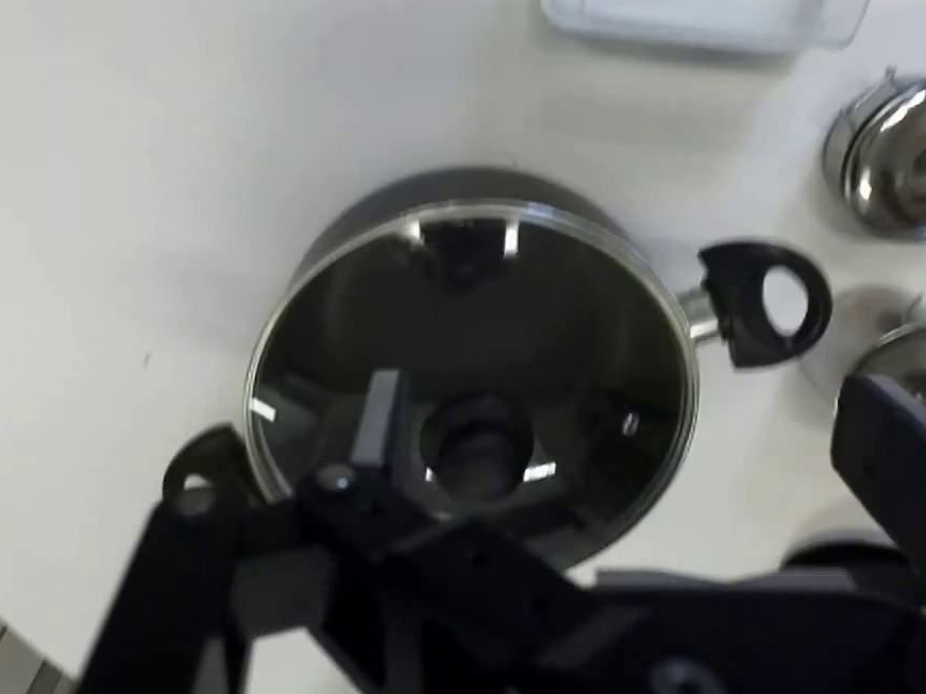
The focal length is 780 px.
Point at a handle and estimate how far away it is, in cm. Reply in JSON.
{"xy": [739, 261], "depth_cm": 41.4}
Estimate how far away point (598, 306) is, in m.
0.43
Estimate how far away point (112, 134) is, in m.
0.47
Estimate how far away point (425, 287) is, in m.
0.43
